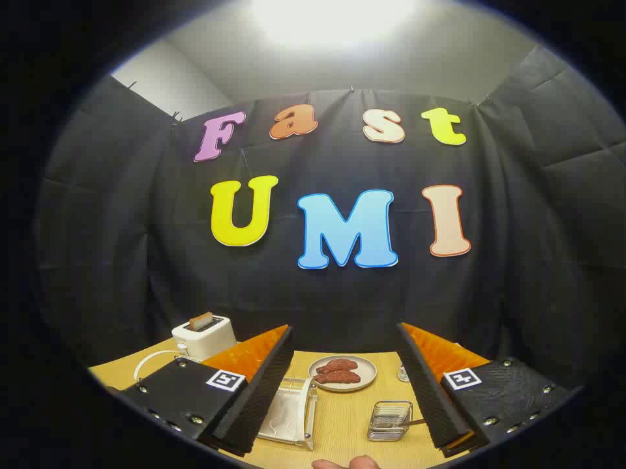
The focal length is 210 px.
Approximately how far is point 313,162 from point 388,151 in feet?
0.968

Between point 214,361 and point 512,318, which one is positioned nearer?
point 214,361

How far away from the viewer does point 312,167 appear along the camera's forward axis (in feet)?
2.564

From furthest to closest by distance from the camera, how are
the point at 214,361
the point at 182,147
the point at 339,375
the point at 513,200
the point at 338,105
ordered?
1. the point at 182,147
2. the point at 338,105
3. the point at 513,200
4. the point at 339,375
5. the point at 214,361

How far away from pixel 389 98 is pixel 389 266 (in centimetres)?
89.0

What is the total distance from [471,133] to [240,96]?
1.259 metres

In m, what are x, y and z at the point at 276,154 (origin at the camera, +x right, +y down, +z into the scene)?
(-0.163, -0.380, 0.822)

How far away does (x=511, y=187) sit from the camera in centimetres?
55.6

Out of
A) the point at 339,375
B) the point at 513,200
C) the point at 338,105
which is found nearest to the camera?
the point at 339,375

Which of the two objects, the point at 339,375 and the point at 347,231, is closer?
the point at 339,375

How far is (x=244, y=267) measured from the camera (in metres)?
0.779

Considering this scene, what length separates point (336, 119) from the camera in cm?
79.8

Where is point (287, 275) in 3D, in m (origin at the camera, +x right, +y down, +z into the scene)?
(-0.094, 0.164, 0.744)

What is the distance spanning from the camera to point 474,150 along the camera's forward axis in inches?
25.83

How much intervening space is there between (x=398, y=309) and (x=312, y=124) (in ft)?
2.989

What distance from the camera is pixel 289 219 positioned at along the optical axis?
0.770 meters

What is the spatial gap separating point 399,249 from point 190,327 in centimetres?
74.7

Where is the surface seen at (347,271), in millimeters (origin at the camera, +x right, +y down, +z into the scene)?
(114, 143, 704)

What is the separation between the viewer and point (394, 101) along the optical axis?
764 mm

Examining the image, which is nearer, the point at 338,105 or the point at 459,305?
the point at 459,305

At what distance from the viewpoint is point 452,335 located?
0.587 m

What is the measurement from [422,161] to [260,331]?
3.228 ft

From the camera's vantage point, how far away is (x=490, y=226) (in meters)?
0.607
